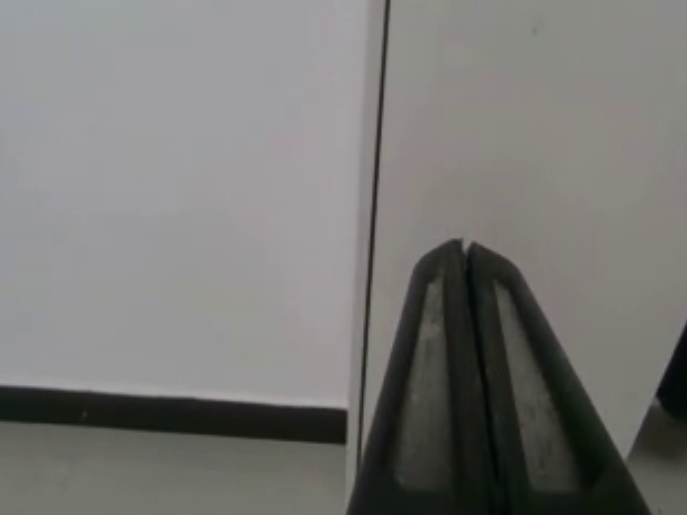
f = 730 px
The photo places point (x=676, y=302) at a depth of 316mm.
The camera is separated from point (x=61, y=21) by 442mm.
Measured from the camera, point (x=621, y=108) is 259mm away.
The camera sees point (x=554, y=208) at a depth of 286mm.
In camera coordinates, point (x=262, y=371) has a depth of 605mm.
